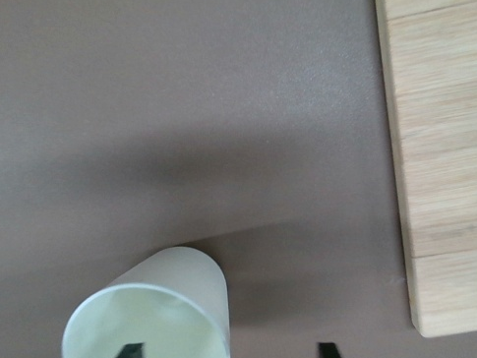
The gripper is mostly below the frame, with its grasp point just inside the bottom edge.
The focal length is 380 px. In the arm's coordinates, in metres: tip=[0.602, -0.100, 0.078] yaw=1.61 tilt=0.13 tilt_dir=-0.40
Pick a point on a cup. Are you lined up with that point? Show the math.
Cup: at (167, 304)
Going straight down, the gripper lands at: (231, 342)
Gap right in the image ≈ -0.050 m
Gap up in the image ≈ -0.017 m (measured parallel to the ground, though from here the point appears above the landing spot)
Image right, in the arm's axes = (cos(yaw), sin(yaw)) = (cos(1.61), sin(1.61)) = (-0.039, 0.999)
Image up, in the arm's axes = (-sin(yaw), cos(yaw)) = (-0.999, -0.039)
Move = gap right × image right + gap up × image up = -0.050 × (-0.039, 0.999) + (-0.017) × (-0.999, -0.039) = (0.019, -0.049) m
New position = tip + move = (0.602, -0.100) + (0.019, -0.049) = (0.621, -0.149) m
Distance to move = √(0.019² + (-0.049)²) = 0.053 m
Lined up (within 0.02 m)? 0.053 ≥ 0.02, so no
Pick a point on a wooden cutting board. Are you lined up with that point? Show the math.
Wooden cutting board: at (462, 83)
Going straight down, the gripper lands at: (231, 342)
Gap right in the image ≈ 0.121 m
Gap up in the image ≈ 0.117 m
Image right, in the arm's axes = (cos(yaw), sin(yaw)) = (cos(1.61), sin(1.61)) = (-0.039, 0.999)
Image up, in the arm's axes = (-sin(yaw), cos(yaw)) = (-0.999, -0.039)
Move = gap right × image right + gap up × image up = 0.121 × (-0.039, 0.999) + 0.117 × (-0.999, -0.039) = (-0.122, 0.116) m
New position = tip + move = (0.602, -0.100) + (-0.122, 0.116) = (0.480, 0.016) m
Distance to move = √((-0.122)² + 0.116²) = 0.168 m
Lined up (within 0.02 m)? 0.168 ≥ 0.02, so no
